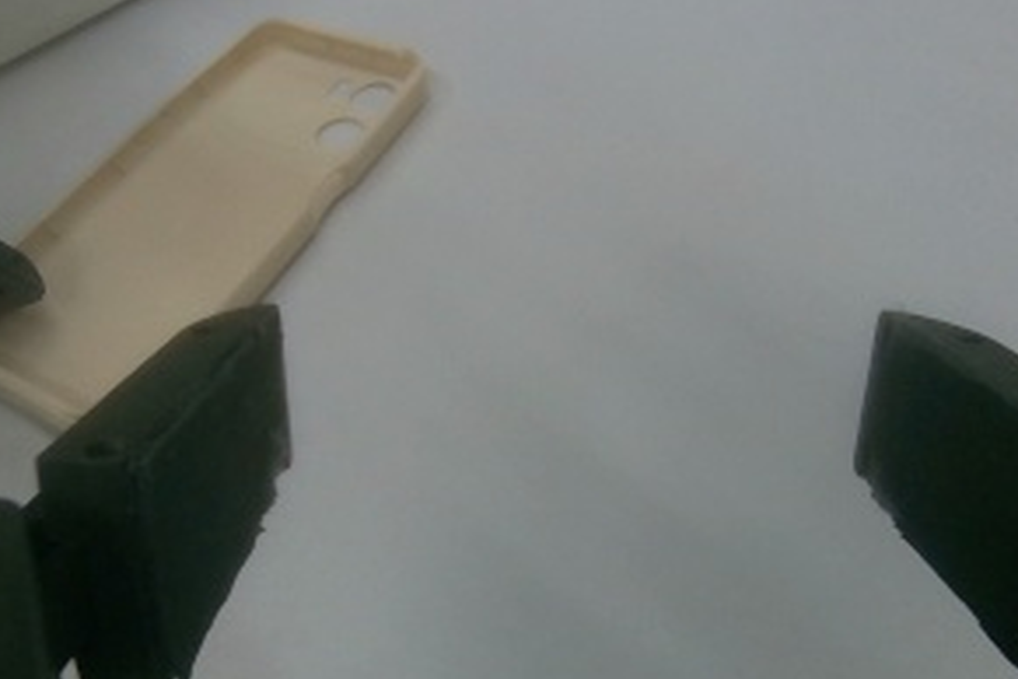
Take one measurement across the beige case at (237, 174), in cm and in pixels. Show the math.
True size ≈ 17.4 cm
Opposite edges: (8, 398), (369, 46)
Size in the image = sqrt((369 - 8)^2 + (398 - 46)^2) = 504 px
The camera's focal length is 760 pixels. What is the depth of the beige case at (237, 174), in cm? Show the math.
Distance = focal length * true size / size in the image = 760 * 17.4 / 504 = 26.2 cm
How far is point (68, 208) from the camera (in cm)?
25.6
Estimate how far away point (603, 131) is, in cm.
26.5
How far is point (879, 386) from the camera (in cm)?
9.4
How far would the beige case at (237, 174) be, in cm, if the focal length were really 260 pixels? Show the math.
Distance = focal length * true size / size in the image = 260 * 17.4 / 504 = 9.0 cm
